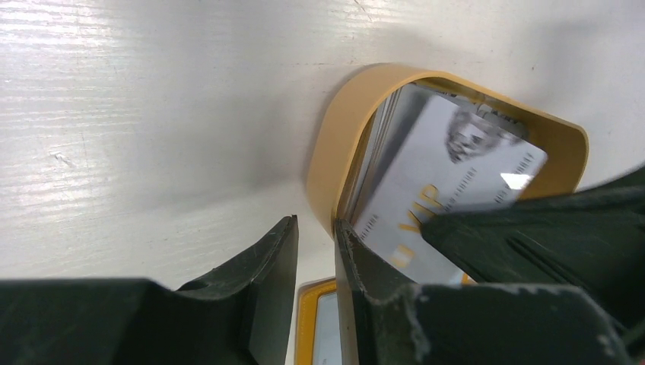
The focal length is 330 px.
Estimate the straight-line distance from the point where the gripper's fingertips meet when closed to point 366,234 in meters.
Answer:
0.041

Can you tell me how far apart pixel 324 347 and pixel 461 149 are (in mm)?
171

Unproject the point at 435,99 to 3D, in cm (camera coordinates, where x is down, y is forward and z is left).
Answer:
(-4.2, 16.0, -5.3)

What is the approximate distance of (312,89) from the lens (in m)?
0.168

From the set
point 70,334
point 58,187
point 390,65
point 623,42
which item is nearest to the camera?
point 70,334

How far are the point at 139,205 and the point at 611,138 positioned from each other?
1.291 ft

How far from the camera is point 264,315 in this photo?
0.073 m

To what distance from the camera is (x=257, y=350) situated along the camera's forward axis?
67 millimetres

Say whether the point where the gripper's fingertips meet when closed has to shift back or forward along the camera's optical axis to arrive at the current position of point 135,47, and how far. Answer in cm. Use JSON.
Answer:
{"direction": "back", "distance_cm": 1.9}

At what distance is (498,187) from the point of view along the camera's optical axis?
0.154m

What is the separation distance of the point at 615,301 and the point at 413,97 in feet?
0.387

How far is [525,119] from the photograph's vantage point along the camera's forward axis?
9.08 inches

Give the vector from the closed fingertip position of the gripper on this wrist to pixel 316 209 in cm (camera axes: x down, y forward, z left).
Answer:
(-0.4, 2.5, 0.1)

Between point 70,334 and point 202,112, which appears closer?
point 70,334

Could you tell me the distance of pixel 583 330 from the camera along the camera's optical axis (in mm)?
31

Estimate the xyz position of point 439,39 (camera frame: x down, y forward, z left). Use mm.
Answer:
(-84, 187, -64)

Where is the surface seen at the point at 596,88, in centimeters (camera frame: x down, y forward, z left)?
(-8.0, 26.8, -22.1)

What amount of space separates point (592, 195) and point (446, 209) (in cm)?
6.0

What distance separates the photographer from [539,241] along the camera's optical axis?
0.136m

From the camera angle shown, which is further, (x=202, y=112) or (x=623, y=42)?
(x=623, y=42)

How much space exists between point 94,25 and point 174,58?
0.093 ft

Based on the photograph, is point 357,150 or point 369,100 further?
point 357,150

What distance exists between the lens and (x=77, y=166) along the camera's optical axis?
0.138m

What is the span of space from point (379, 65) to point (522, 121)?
126 millimetres

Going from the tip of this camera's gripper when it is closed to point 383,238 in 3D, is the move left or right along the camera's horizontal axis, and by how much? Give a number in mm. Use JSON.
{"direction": "right", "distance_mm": 35}

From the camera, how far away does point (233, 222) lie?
0.586ft

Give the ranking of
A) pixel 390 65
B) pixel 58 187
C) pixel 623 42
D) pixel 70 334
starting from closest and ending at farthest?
pixel 70 334 → pixel 58 187 → pixel 390 65 → pixel 623 42
